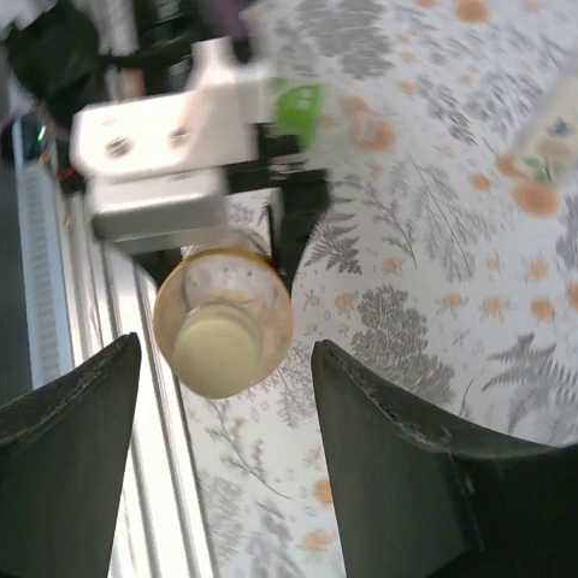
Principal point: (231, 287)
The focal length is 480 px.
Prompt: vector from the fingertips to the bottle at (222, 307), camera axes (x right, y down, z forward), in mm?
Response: (-1, -12, 19)

